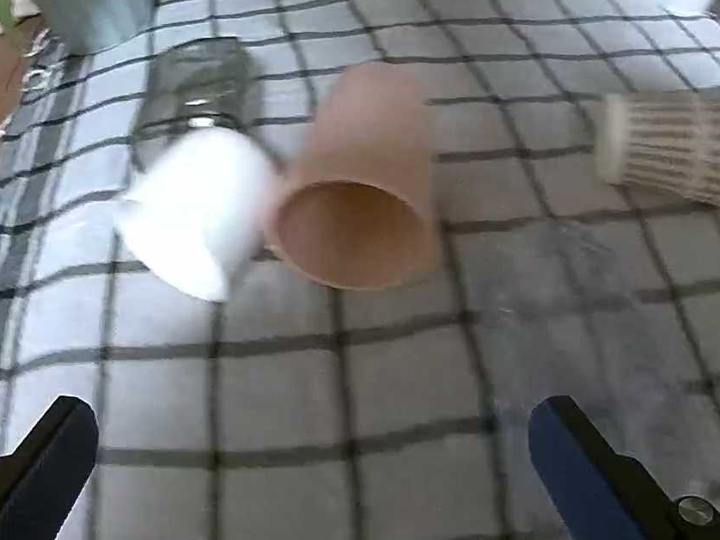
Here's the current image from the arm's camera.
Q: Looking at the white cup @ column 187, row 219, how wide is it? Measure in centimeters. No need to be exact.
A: 6cm.
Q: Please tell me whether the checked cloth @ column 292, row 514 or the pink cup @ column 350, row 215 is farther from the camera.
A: The pink cup.
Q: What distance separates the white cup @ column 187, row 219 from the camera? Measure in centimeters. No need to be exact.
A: 21cm.
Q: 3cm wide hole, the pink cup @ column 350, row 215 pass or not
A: No.
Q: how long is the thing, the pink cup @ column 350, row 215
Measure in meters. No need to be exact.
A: 0.11m.
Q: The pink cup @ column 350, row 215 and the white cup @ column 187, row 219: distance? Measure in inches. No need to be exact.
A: 3in.
